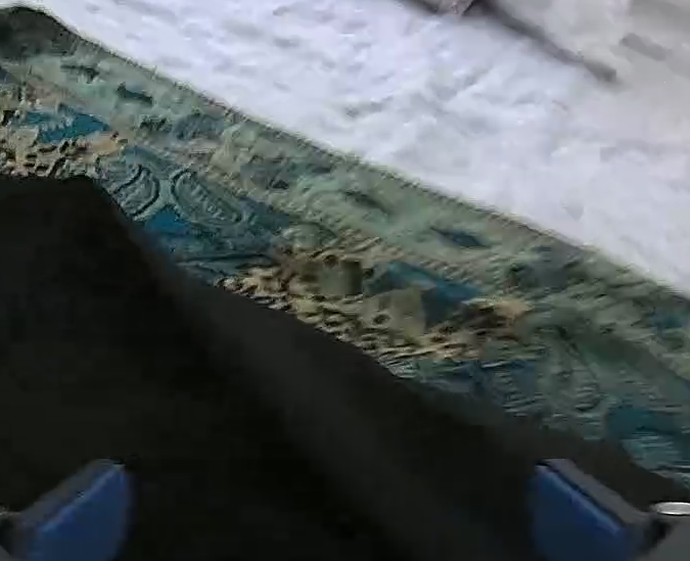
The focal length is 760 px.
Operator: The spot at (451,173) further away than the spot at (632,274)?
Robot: yes
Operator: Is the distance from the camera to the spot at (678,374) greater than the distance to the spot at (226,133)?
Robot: no
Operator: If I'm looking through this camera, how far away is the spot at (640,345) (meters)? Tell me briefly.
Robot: Depth: 0.350m.
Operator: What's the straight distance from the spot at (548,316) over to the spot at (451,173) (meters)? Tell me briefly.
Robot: roughly 0.139m
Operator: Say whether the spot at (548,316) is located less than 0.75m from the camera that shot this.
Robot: yes
